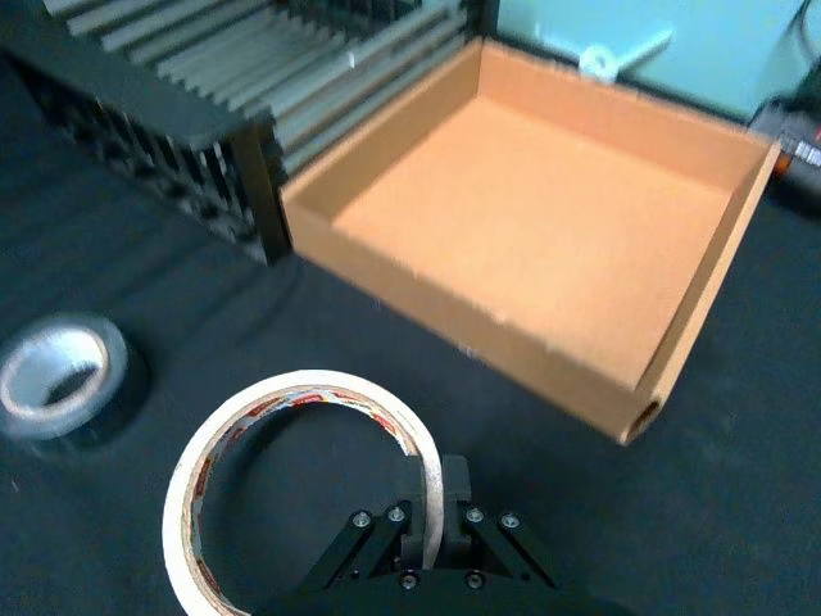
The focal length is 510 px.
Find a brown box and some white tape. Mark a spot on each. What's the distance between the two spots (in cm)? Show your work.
Brown box: pixel (554, 217), depth ~ 30.1 cm
White tape: pixel (275, 394), depth ~ 19.3 cm
Offset across the image ~ 16.3 cm
Depth offset = 30.1 - 19.3 = 10.8 cm
Total distance = sqrt(offset across the image**2 + depth offset**2) = sqrt(16.3**2 + 10.8**2) = 19.6 cm
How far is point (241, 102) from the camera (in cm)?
35.9
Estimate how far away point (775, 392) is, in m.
0.233
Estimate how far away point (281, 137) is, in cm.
24.5
